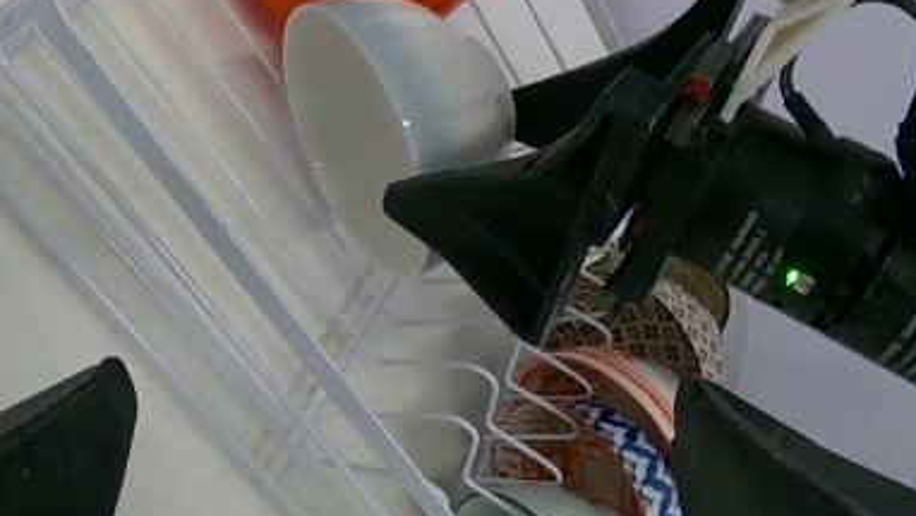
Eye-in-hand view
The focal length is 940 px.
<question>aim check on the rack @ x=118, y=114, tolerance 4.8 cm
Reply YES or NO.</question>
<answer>NO</answer>
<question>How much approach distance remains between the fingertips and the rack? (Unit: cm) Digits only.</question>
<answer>11.3</answer>
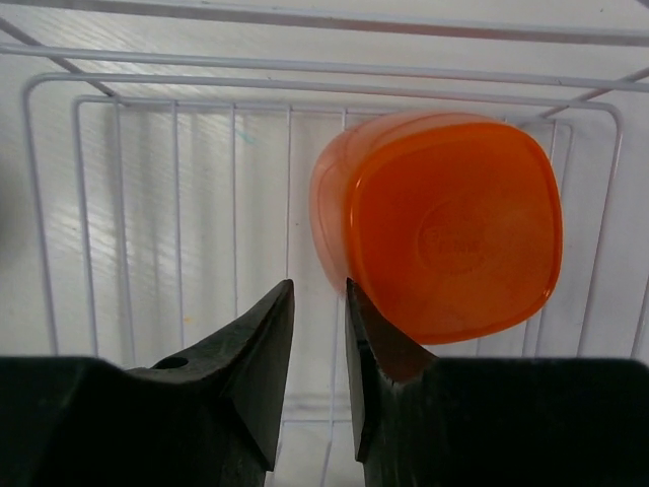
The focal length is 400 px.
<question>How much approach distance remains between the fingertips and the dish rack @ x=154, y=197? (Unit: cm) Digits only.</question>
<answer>8.9</answer>
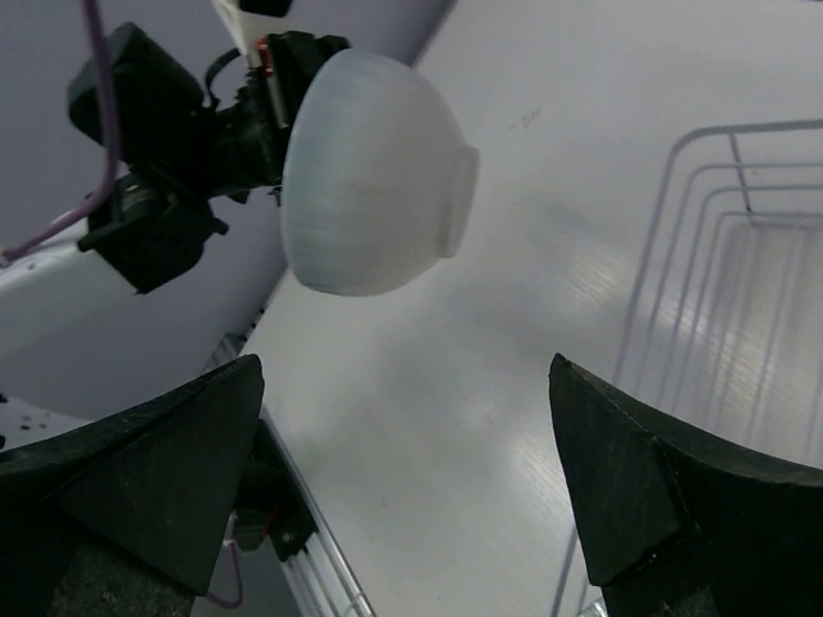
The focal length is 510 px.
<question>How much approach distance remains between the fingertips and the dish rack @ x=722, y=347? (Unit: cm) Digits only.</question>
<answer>14.4</answer>
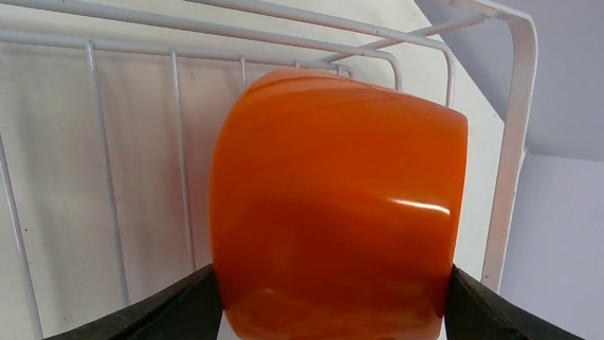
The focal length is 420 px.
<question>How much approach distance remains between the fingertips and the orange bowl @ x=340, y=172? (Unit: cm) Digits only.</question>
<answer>0.5</answer>
